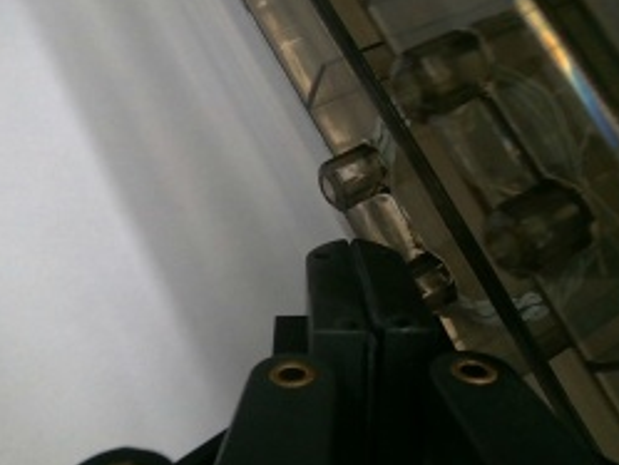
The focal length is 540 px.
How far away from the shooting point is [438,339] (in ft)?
0.233

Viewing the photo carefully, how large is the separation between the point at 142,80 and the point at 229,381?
0.072 metres

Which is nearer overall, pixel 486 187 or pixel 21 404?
pixel 486 187

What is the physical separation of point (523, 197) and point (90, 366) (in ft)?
0.282

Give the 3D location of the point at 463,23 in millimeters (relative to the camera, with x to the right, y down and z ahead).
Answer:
(22, -29, 77)

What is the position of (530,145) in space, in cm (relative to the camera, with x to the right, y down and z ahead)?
(3.0, -1.2, 7.4)

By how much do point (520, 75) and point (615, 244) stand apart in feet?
0.082

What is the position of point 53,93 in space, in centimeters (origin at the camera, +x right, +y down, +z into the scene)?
(-5.8, -3.1, 12.1)

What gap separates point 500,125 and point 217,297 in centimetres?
6.7

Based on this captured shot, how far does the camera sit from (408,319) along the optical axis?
0.072 meters

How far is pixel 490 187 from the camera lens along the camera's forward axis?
0.075m

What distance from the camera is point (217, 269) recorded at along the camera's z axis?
4.61 inches

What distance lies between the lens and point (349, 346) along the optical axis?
70mm

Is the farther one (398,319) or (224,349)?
(224,349)

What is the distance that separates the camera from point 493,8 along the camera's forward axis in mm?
71

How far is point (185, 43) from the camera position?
0.131 meters

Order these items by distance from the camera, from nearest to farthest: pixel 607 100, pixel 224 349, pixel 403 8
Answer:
pixel 607 100 < pixel 403 8 < pixel 224 349

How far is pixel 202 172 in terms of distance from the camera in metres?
0.123

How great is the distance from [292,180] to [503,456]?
8.5 centimetres

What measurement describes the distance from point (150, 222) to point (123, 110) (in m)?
0.028

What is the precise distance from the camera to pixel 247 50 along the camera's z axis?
13.4cm

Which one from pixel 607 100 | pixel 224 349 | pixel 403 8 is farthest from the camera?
pixel 224 349
